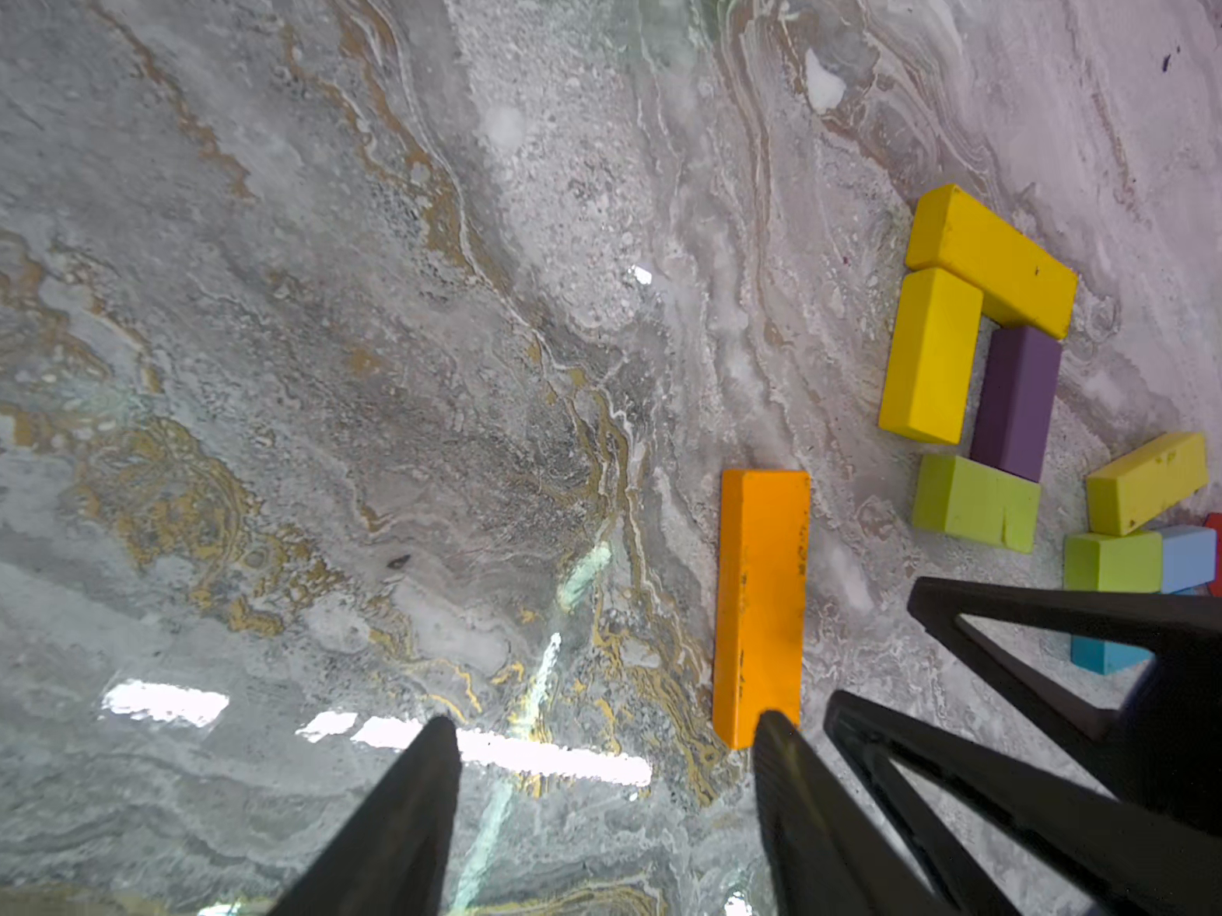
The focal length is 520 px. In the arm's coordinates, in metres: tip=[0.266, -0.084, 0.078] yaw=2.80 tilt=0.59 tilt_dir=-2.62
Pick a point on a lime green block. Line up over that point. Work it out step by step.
Lime green block: pixel (974, 505)
Where the gripper would land: (516, 614)
Error right in the image ≈ 0.188 m
Error up in the image ≈ 0.022 m
Image right, in the arm's axes = (cos(yaw), sin(yaw)) = (cos(2.80), sin(2.80)) = (-0.942, 0.335)
Image up, in the arm's axes = (-sin(yaw), cos(yaw)) = (-0.335, -0.942)
Move = error right × image right + error up × image up = 0.188 × (-0.942, 0.335) + 0.022 × (-0.335, -0.942) = (-0.184, 0.042) m
Target = tip + move = (0.266, -0.084) + (-0.184, 0.042) = (0.082, -0.042) m
Distance to move = √((-0.184)² + 0.042²) = 0.189 m
Lined up before the move (within 0.02 m)? 0.189 ≥ 0.02, so no
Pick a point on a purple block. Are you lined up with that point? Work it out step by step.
Purple block: pixel (1015, 403)
Where the gripper would land: (516, 614)
Error right in the image ≈ 0.216 m
Error up in the image ≈ 0.062 m
Image right, in the arm's axes = (cos(yaw), sin(yaw)) = (cos(2.80), sin(2.80)) = (-0.942, 0.335)
Image up, in the arm's axes = (-sin(yaw), cos(yaw)) = (-0.335, -0.942)
Move = error right × image right + error up × image up = 0.216 × (-0.942, 0.335) + 0.062 × (-0.335, -0.942) = (-0.224, 0.014) m
Target = tip + move = (0.266, -0.084) + (-0.224, 0.014) = (0.042, -0.070) m
Distance to move = √((-0.224)² + 0.014²) = 0.224 m
Lined up (within 0.02 m)? 0.224 ≥ 0.02, so no
